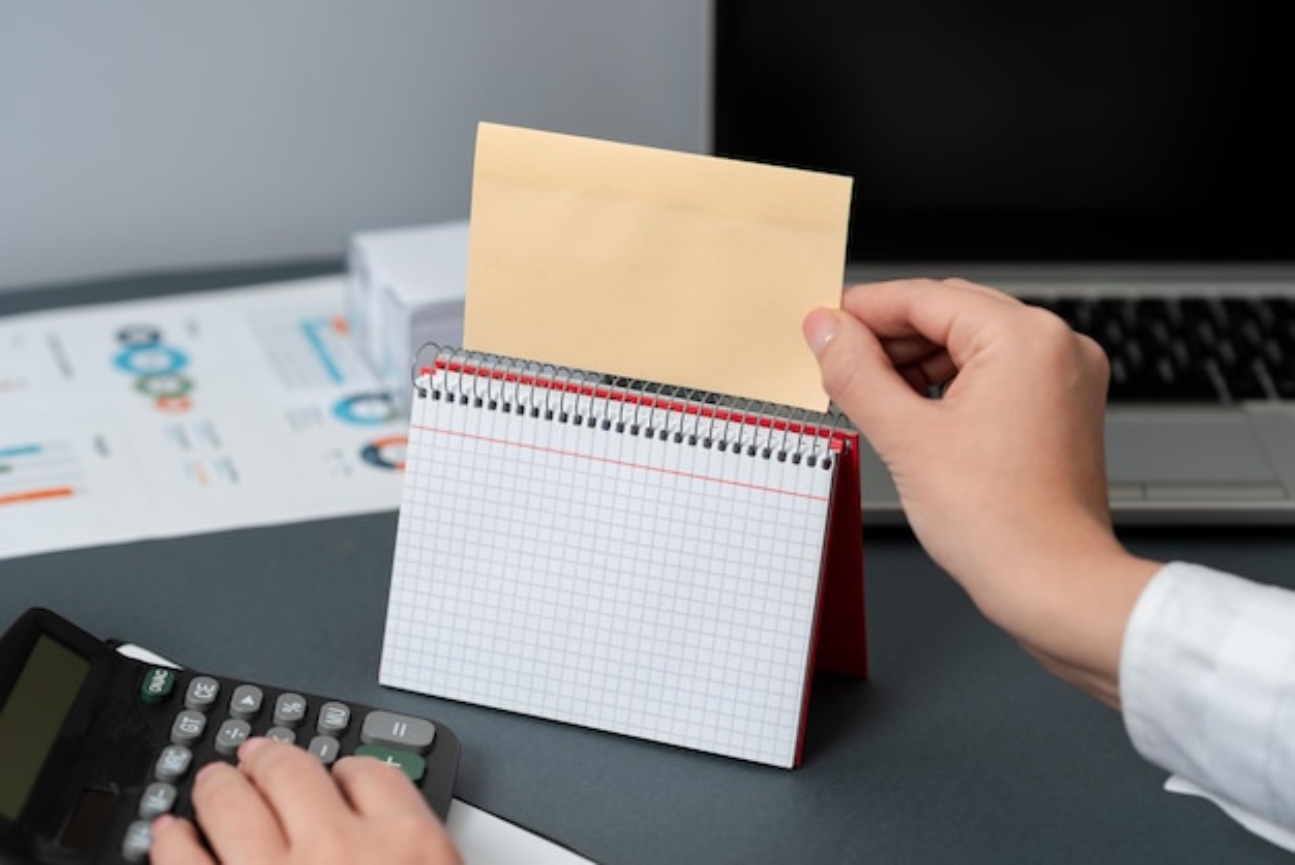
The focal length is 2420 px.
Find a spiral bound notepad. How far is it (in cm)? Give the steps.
Location: (623, 557)
Edge pixels: (404, 503), (859, 611)
Span in the image = sqrt((859 - 404)^2 + (611 - 503)^2) = 468 px
Actual span: about 15.2 cm
Distance from the camera = focal length * actual span / span in the image = 2420 * 15.2 / 468 = 78.6 cm
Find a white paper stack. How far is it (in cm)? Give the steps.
Location: (406, 294)
Edge pixels: (383, 383), (425, 226)
Span in the image = sqrt((425 - 383)^2 + (383 - 226)^2) = 163 px
Actual span: about 6.7 cm
Distance from the camera = focal length * actual span / span in the image = 2420 * 6.7 / 163 = 99.5 cm
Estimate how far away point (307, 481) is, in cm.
94.6
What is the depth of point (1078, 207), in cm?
99.2
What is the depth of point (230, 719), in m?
0.755
